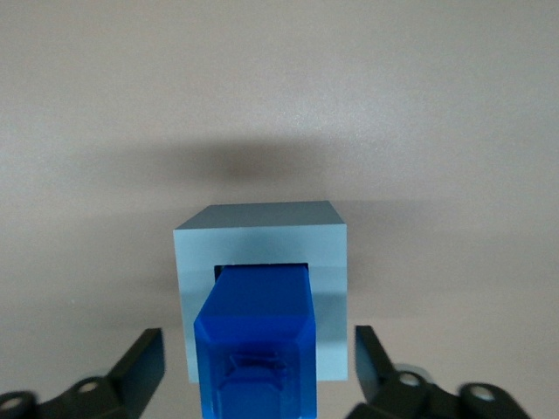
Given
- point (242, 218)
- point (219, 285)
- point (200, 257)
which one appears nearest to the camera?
point (219, 285)

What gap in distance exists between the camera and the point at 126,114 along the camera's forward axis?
24.3 cm

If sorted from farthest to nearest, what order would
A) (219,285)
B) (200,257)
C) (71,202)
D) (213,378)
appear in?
(71,202)
(200,257)
(219,285)
(213,378)

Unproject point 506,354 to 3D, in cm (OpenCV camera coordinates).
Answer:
(17.7, 11.5, 26.5)

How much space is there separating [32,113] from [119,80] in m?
0.070

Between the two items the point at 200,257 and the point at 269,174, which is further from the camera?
the point at 269,174

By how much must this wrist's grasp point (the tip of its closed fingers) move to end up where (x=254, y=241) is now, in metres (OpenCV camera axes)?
(-0.005, -0.037, 0.021)

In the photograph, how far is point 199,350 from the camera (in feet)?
0.414

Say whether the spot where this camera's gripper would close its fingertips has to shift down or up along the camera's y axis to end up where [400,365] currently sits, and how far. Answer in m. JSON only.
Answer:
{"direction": "down", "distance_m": 0.072}

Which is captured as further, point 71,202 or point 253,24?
point 71,202

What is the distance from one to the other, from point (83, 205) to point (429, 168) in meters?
0.260

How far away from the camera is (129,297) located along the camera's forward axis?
0.870ft

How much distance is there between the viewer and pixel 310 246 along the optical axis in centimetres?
17.6

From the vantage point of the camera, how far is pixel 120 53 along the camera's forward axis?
23.6cm

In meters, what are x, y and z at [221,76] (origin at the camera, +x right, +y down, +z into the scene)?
(-0.044, -0.095, 0.237)

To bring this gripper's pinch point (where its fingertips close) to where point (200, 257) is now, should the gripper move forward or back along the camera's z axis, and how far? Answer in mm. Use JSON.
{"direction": "forward", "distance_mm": 24}

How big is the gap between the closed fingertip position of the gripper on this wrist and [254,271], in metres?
0.029

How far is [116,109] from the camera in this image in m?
0.242

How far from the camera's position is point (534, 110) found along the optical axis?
0.773 ft

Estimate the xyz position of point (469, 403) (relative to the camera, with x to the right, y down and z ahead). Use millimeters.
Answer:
(47, 49, 85)

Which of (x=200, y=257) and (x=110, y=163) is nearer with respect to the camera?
(x=200, y=257)

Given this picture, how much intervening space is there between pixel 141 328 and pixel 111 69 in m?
0.199

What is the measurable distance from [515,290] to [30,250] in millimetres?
378

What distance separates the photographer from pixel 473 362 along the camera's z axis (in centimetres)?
26.6

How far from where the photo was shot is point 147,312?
267 mm

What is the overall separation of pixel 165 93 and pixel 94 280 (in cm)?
15.5

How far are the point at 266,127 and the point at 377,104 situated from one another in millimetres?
80
